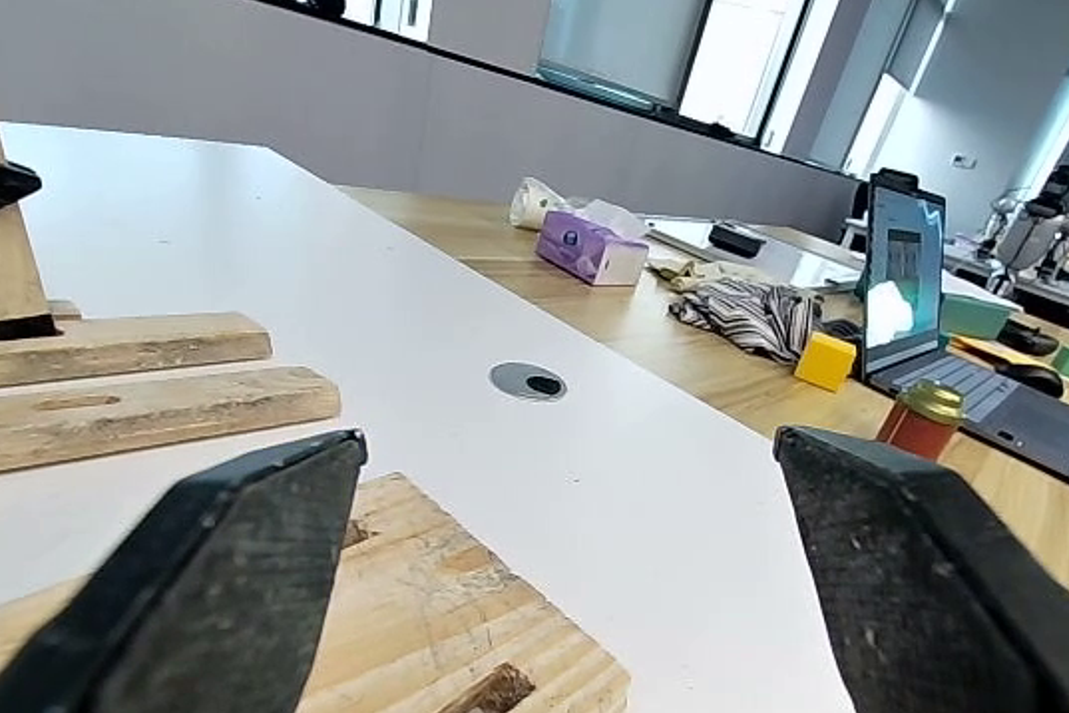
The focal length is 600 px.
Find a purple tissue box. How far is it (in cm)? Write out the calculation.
Location: (574, 245)
Edges: (539, 233), (639, 272)
Size in pixels = sqrt((639 - 539)**2 + (272 - 233)**2) = 107 px
Physical size ~ 14.6 cm
Depth = focal length * physical size / size in pixels = 600 * 14.6 / 107 = 81.9 cm
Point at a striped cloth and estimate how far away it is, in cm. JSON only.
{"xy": [763, 317], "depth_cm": 71.7}
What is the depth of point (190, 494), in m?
0.067
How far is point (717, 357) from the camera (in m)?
0.638
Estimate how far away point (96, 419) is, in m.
0.281
